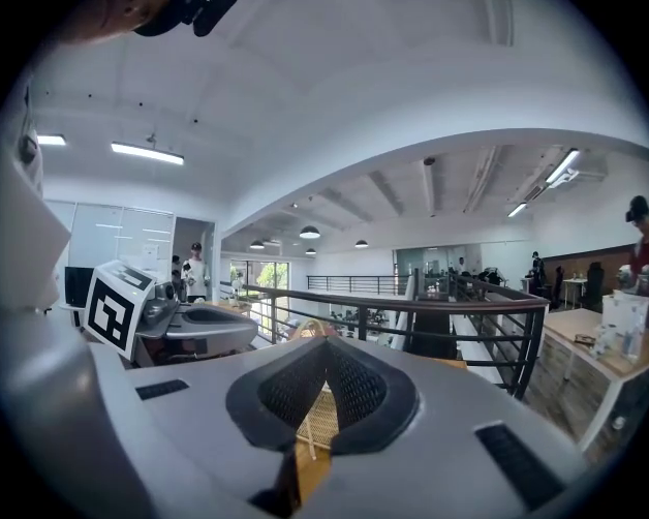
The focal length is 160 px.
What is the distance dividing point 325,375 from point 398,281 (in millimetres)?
6086

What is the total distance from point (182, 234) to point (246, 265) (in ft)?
9.124

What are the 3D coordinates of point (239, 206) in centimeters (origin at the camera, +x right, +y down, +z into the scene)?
(-166.9, -104.4, 276.9)

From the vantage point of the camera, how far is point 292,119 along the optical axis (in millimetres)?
1930

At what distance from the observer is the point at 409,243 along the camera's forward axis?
518.7 centimetres

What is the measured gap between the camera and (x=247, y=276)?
5.334 m

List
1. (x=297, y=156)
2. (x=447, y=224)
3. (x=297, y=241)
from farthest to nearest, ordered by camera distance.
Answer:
(x=297, y=241) > (x=447, y=224) > (x=297, y=156)

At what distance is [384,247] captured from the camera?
563.0cm

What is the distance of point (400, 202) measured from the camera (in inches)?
183.27

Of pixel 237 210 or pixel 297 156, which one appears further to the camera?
pixel 237 210

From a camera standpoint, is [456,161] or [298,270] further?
[298,270]

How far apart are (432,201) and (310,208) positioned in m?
3.746

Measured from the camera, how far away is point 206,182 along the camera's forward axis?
273.8cm

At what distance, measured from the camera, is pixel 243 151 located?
2.580 m

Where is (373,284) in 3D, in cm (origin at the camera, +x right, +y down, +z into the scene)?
(189.8, 98.1, 585.7)

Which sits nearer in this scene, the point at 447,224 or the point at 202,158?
the point at 202,158

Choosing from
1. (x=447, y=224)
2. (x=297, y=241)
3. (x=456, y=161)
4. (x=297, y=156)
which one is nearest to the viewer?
(x=297, y=156)

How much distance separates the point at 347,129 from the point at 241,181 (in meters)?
2.541

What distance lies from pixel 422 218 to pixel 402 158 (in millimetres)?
4845

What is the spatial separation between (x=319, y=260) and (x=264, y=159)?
4.427 metres

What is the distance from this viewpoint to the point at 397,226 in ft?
17.861

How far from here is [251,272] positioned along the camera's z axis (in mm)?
5387

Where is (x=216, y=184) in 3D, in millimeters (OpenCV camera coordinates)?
(-2417, -1680, 2914)
